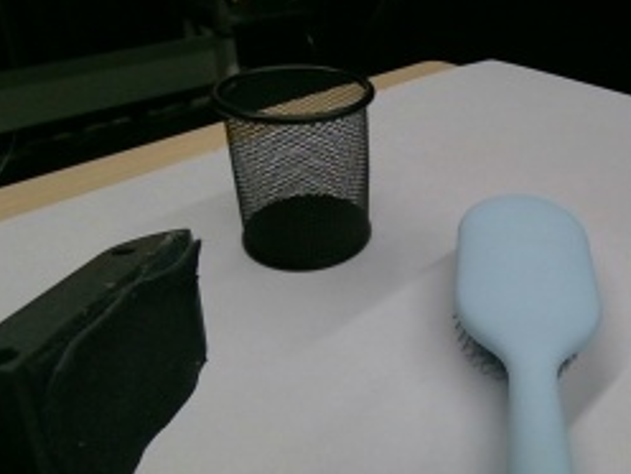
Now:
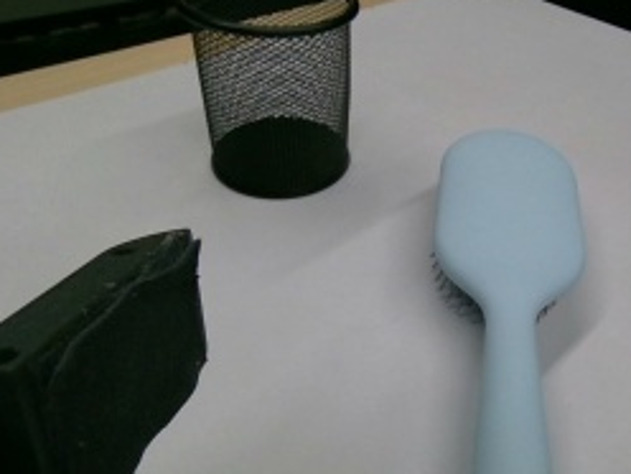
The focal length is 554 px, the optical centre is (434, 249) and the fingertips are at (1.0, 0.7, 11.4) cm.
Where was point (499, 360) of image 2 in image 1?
[523, 414]
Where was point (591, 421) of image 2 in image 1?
[620, 472]
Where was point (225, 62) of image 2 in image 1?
[254, 147]
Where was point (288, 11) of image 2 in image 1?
[309, 98]
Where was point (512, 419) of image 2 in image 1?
[540, 470]
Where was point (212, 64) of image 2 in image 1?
[242, 150]
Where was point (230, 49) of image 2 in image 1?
[258, 136]
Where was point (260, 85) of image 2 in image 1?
[287, 167]
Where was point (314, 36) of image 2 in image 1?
[334, 121]
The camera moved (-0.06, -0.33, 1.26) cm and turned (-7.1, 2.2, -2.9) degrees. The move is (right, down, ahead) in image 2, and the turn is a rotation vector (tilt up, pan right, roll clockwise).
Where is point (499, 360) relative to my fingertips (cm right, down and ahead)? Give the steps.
Match in image 1: (523, 414)
Lens distortion: small
Corrected for the turn = (523, 414) rotated by (7.1, -2.2, 2.9) degrees = (493, 345)
Parallax in y = 345 - 360 = -15 px
Pixels from centre = 345 - 249 = 96 px
Depth = (focal length * move down - pixels from centre * move ahead) / parallax = (554 * (-0.33) - 96 * 1.26) / (-15) = (-182.82 - 120.96) / (-15) = -303.78 / (-15) = 20.3 cm
Right of the camera = (x - centre x) * depth / focal length = (499 - 434) * 20.3 / 554 = 2.4 cm
Down from the camera = (y - centre y) * depth / focal length = (360 - 249) * 20.3 / 554 = 4.1 cm
From the fingertips = (right, down, depth) - fingertips = (2.4, 4.1, 20.3) - (1.0, 0.7, 11.4) = (1.4, 3.4, 8.9) cm
Would the fingertips close on that exact spot? no
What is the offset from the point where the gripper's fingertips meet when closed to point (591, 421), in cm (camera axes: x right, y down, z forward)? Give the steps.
Match in image 1: (620, 472)
Lens distortion: small, but the point shifts too little to triangulate reliably
Estimated depth ~ 22.9 cm
Right of the camera = (x - centre x) * depth / focal length = (591 - 434) * 22.9 / 554 = 6.5 cm
Down from the camera = (y - centre y) * depth / focal length = (421 - 249) * 22.9 / 554 = 7.1 cm
From the fingertips = (right, down, depth) - fingertips = (6.5, 7.1, 22.9) - (1.0, 0.7, 11.4) = (5.5, 6.4, 11.5) cm
Would the fingertips close on that exact spot? no
